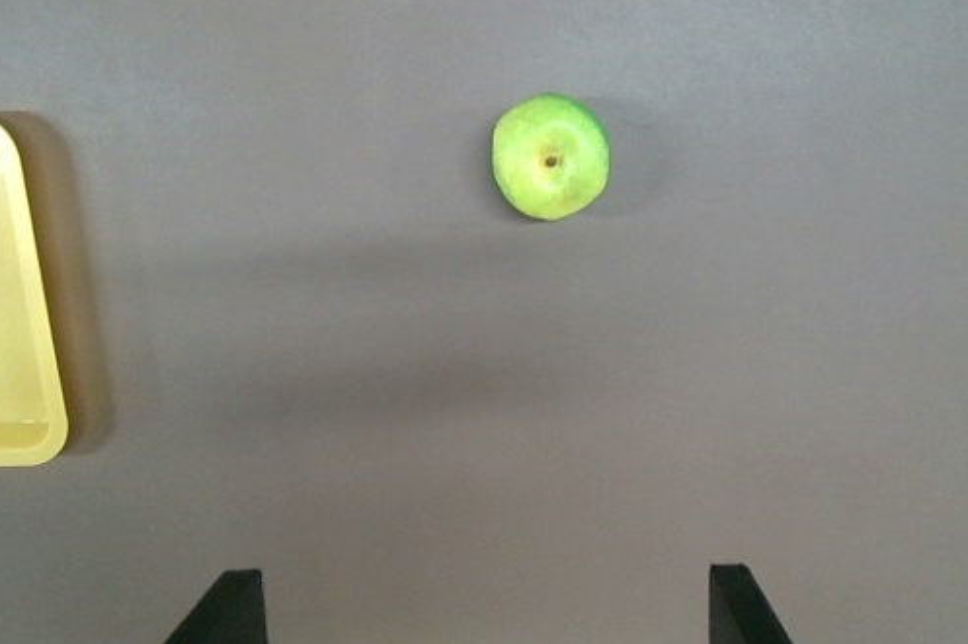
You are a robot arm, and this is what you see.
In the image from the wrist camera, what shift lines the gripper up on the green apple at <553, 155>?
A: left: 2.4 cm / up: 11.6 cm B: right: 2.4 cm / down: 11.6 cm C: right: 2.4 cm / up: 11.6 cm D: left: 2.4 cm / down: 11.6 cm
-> C
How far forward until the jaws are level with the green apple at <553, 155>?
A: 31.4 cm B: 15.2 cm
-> A
